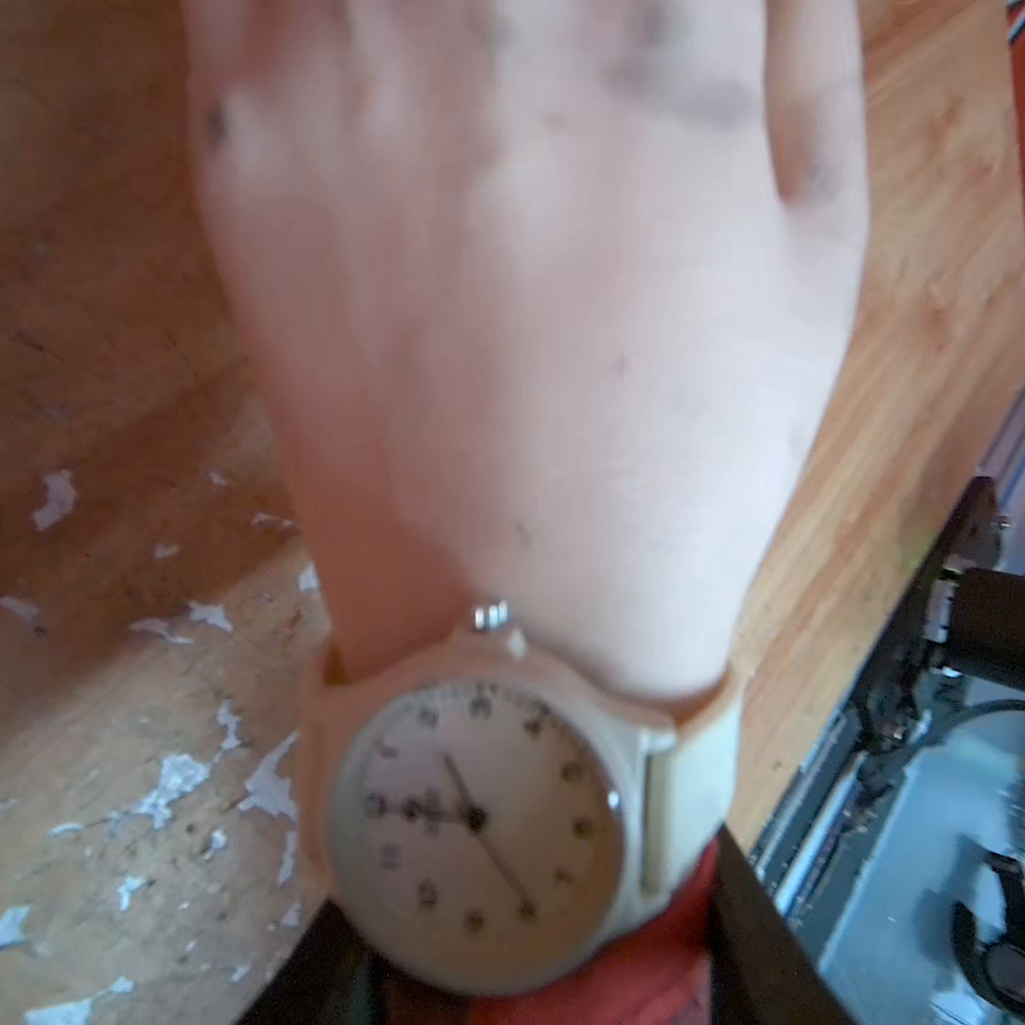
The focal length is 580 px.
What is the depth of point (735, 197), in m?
0.060
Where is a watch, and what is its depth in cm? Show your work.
Pixel: (474, 881)
Endpoints: (299, 743), (694, 864)
Size in the image = √((694 − 299)² + (864 − 743)²) = 413 px
True size ≈ 4.9 cm
Depth = focal length × true size ÷ size in the image = 580 × 4.9 ÷ 413 = 6.9 cm
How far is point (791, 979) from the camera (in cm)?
6.0
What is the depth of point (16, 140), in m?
0.102
